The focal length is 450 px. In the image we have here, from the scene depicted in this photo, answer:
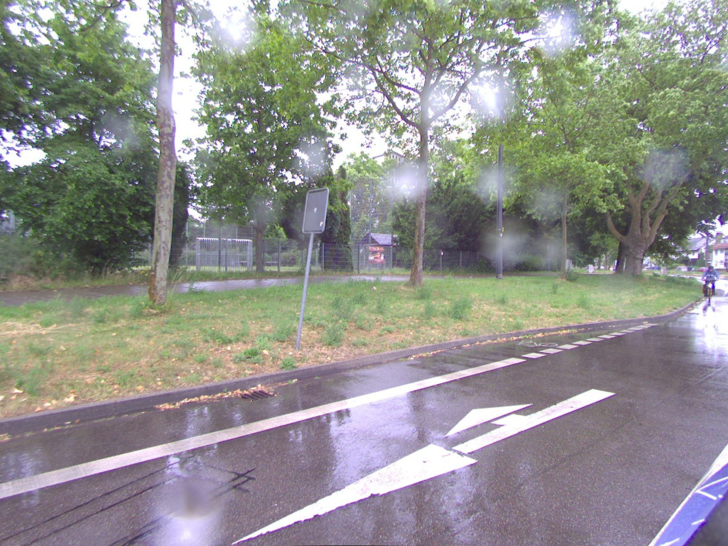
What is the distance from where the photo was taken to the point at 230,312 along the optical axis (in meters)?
8.72

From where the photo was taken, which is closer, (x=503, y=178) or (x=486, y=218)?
(x=503, y=178)

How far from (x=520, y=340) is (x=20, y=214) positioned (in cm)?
1428

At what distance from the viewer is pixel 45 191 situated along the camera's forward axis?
13535 millimetres

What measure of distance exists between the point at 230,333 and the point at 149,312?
5.83 feet

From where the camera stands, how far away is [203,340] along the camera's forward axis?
6.81m

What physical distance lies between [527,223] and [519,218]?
5102 mm

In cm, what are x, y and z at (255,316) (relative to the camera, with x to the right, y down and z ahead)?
(-208, 81, 855)

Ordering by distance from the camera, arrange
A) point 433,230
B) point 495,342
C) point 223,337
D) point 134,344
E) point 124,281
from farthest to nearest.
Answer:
point 433,230
point 124,281
point 495,342
point 223,337
point 134,344

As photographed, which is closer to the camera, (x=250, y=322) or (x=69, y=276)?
(x=250, y=322)

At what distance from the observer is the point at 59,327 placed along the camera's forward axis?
6641mm

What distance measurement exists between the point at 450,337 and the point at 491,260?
27233mm

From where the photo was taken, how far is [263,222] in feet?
69.5

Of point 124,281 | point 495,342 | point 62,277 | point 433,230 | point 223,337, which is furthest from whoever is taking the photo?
point 433,230

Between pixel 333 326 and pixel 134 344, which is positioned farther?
pixel 333 326

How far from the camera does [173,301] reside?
831 cm

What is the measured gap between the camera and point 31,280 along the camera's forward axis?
40.2ft

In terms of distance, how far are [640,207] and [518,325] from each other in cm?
2258

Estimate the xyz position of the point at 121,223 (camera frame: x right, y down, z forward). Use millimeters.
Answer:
(-7728, -1514, 14119)

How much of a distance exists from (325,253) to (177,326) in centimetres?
1654

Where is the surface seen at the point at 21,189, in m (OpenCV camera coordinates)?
(-10.11, -2.37, 12.96)

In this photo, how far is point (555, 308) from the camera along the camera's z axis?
13265 millimetres

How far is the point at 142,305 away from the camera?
7.76 metres
